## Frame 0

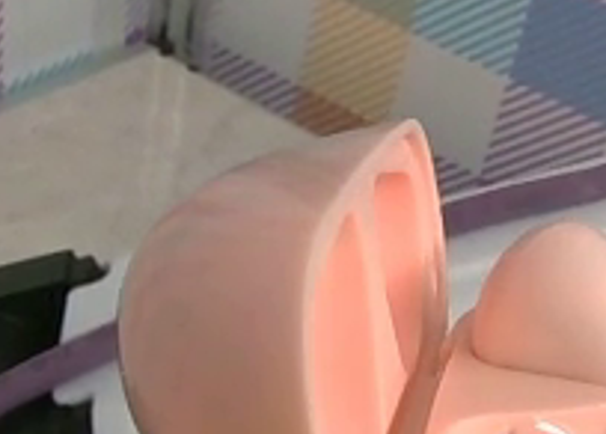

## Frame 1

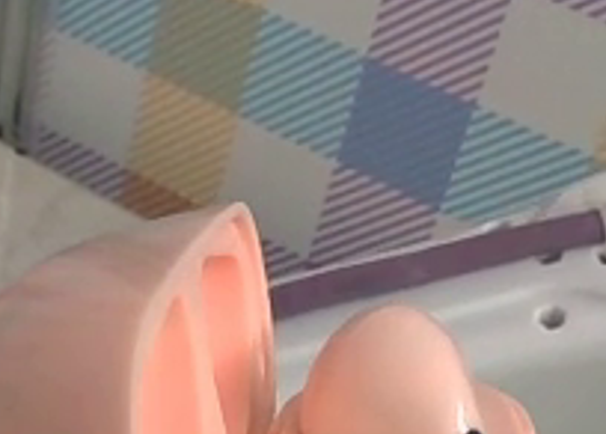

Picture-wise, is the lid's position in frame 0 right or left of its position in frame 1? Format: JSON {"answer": "right"}
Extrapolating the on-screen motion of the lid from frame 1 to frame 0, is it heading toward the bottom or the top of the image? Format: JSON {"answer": "the top"}
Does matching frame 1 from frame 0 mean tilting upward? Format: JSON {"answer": "yes"}
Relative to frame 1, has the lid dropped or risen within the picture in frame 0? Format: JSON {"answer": "risen"}
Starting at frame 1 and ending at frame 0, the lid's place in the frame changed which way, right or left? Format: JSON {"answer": "right"}
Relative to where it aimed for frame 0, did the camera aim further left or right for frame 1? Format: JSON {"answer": "right"}
